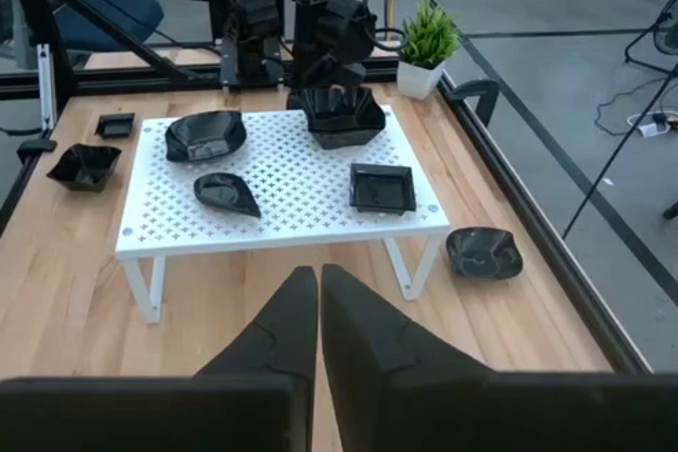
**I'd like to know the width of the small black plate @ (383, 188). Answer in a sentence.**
The estimated width of the small black plate @ (383, 188) is 6.1 centimeters.

